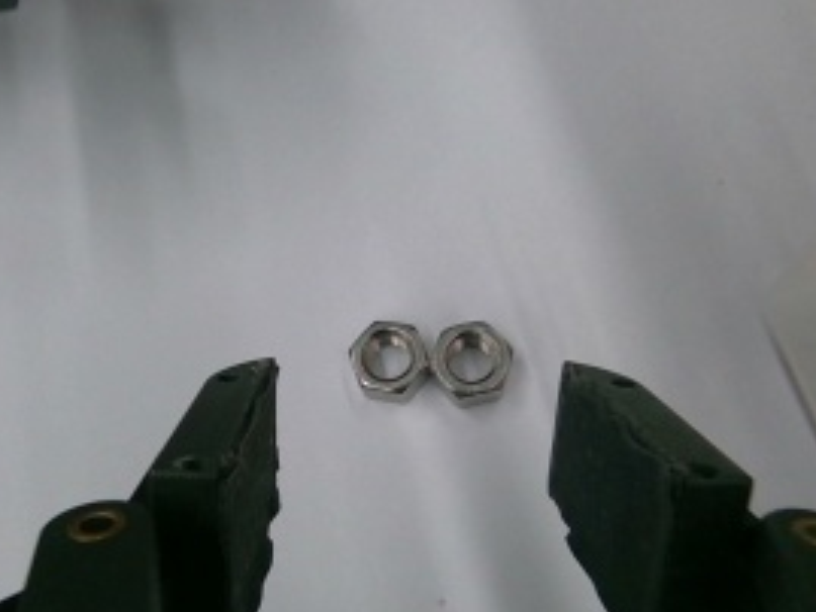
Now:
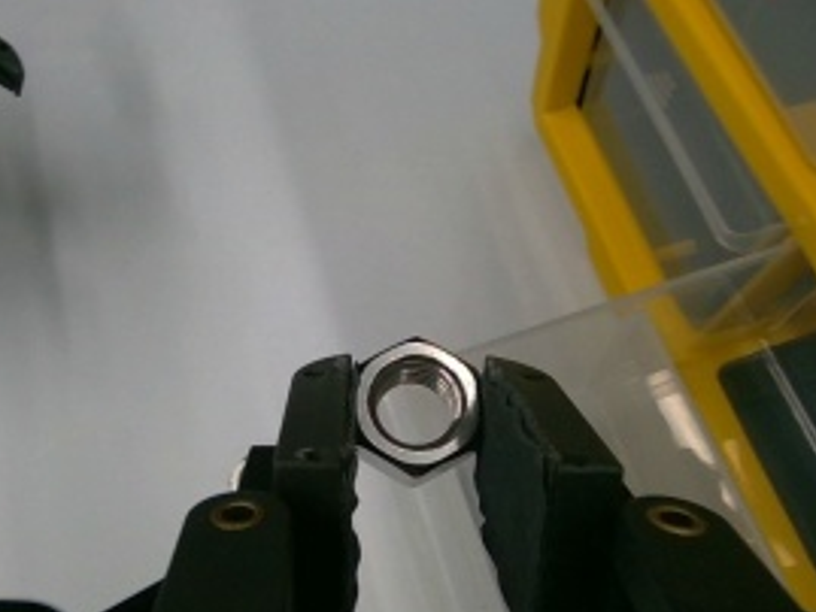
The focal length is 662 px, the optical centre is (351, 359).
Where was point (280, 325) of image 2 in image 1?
[497, 152]
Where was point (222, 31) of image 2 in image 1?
out of view
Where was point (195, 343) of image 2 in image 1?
[376, 176]
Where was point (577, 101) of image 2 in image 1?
out of view
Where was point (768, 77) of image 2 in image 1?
out of view
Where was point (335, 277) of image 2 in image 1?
[573, 89]
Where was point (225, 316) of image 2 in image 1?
[417, 141]
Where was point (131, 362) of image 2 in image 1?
[287, 199]
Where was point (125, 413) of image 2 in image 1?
[280, 265]
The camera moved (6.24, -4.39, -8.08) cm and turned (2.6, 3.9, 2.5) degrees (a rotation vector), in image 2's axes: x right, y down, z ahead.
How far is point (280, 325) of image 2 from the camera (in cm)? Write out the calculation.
Match in image 1: (497, 152)
Lens distortion: small
With the camera's turn undone = (497, 152) rotated by (-2.6, -3.9, -2.5) degrees = (441, 182)
Shift in x = 441 - 280 = 161 px
Pixels from centre = 441 - 351 = 90 px
Depth = (focal length * move right - pixels from centre * move ahead) / shift = (662 * 6.24 - 90 * (-8.08)) / 161 = (4130.88 - (-727.2)) / 161 = 4858.08 / 161 = 30.2 cm
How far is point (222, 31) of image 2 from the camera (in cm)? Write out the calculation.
Match in image 1: out of view, so can't triangulate
Depth ~ 36.9 cm
